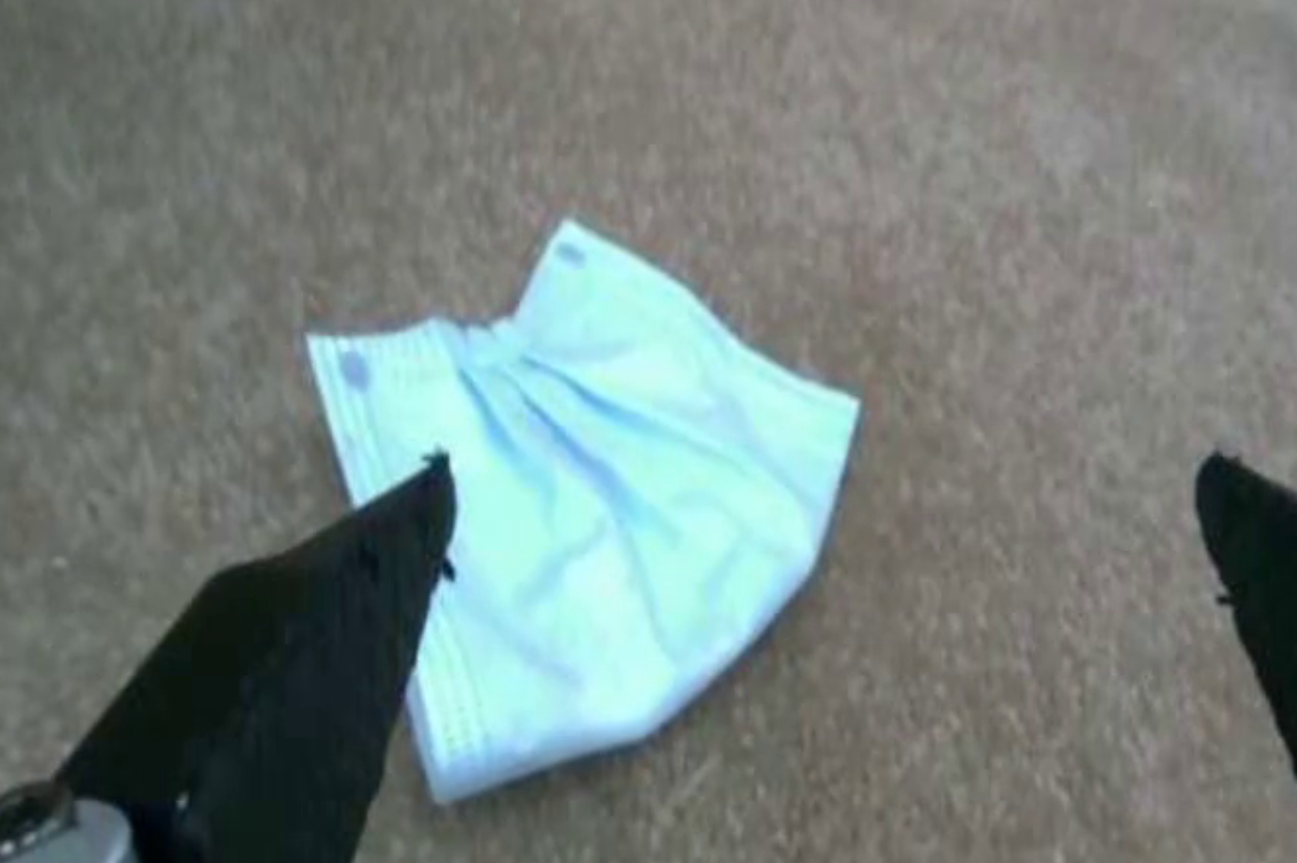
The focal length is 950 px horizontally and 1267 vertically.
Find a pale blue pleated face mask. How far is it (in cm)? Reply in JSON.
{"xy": [647, 471], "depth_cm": 22.3}
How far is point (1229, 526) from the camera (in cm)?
11.9
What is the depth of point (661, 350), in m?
0.25
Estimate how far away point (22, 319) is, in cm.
22.5
